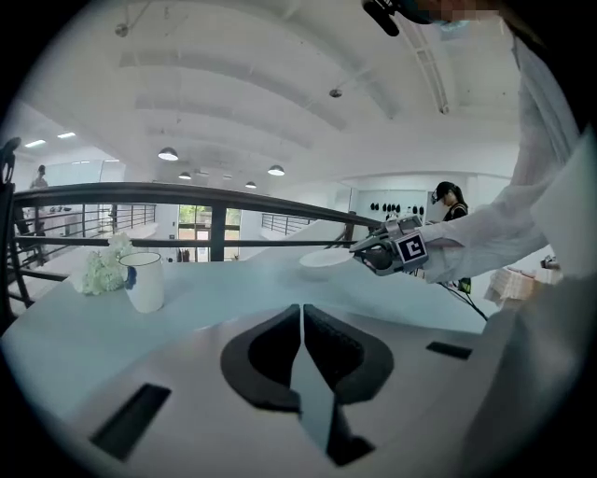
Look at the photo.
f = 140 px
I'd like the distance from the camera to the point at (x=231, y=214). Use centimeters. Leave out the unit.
669.6
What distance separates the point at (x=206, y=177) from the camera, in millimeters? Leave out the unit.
5219
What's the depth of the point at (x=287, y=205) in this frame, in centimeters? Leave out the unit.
71.9
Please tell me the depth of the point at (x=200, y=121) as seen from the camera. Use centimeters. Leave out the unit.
287.2
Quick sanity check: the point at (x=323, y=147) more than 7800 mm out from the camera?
Nope.
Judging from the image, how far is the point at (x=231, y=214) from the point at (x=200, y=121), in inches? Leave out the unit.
174.4
